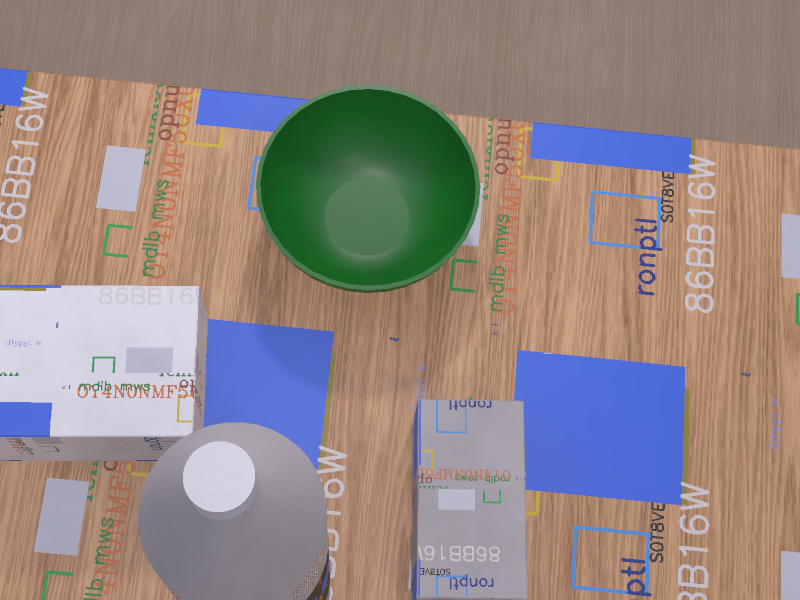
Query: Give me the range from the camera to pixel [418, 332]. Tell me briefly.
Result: Around 94.2 centimetres.
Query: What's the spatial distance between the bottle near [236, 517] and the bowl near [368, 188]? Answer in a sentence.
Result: I get 40.9 centimetres.
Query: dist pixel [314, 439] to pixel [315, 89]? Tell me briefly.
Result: Somewhere around 93.5 centimetres.
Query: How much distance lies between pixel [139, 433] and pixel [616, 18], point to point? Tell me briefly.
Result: Estimated: 116.3 centimetres.
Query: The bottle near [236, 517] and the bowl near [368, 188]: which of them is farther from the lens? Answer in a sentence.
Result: The bowl sits farther back.
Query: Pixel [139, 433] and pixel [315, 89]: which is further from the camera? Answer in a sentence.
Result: Pixel [315, 89] sits farther back.
